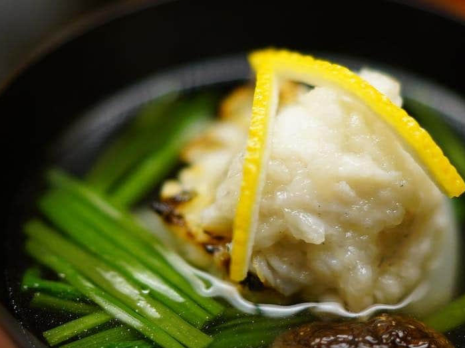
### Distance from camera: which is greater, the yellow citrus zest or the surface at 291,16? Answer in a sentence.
In this photo, of the yellow citrus zest and the surface at 291,16, the more distant one is the surface at 291,16.

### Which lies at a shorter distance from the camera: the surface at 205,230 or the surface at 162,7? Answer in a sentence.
The surface at 205,230 and the surface at 162,7 differ in depth, and the closer of them is the surface at 205,230.

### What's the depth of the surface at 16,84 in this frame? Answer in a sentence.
The surface at 16,84 appears at a camera distance of 0.261 metres.

